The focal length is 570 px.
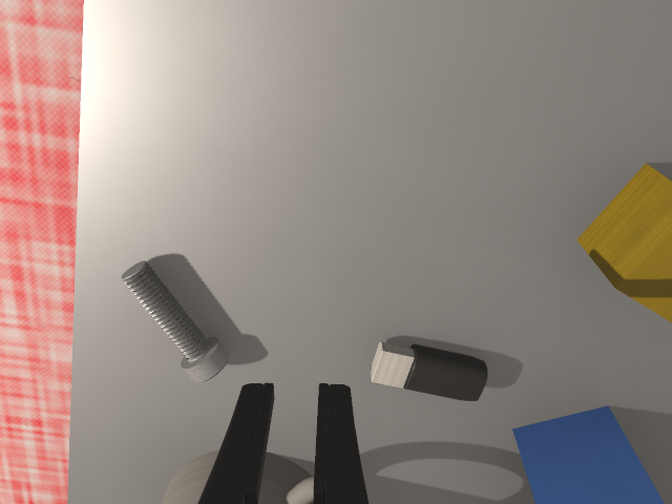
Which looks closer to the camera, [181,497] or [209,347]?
[209,347]

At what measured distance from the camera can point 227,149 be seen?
20.7cm

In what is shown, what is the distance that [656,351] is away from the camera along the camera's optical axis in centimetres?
24.4

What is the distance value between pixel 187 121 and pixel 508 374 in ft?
0.56

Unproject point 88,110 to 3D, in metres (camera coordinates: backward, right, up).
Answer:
(-0.202, -0.088, 0.050)

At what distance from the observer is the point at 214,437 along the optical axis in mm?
274

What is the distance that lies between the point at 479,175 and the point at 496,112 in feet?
0.08

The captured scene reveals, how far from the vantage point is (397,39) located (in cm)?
18.8

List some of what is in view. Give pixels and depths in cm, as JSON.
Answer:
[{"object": "cube", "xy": [636, 240], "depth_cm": 19.0}, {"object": "plug", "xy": [429, 371], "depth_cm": 23.3}, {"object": "bolt", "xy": [176, 324], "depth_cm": 22.7}]

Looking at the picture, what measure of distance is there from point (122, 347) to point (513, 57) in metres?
0.20

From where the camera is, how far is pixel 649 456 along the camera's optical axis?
0.893 ft

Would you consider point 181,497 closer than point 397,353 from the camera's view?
No

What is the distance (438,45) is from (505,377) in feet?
0.48

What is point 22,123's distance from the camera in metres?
0.20

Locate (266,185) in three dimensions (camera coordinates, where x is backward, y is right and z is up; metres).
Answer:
(-0.213, -0.026, 0.025)

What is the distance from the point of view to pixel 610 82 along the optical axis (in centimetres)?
19.3

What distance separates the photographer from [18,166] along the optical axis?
0.21 m
